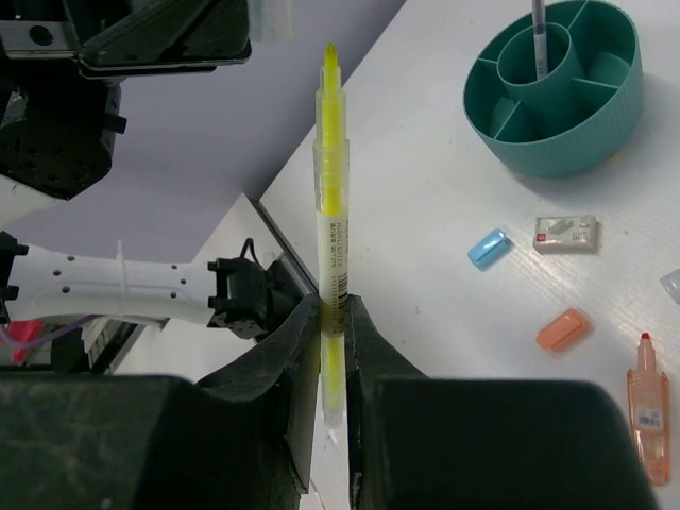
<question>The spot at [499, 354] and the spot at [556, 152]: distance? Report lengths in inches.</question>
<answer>about 7.8 inches</answer>
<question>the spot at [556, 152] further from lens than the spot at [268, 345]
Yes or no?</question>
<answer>yes</answer>
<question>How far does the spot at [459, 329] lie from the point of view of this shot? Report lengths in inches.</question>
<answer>about 17.7 inches</answer>
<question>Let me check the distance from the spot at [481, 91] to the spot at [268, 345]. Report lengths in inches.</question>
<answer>about 16.8 inches</answer>
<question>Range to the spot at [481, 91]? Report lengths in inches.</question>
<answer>about 17.4 inches</answer>
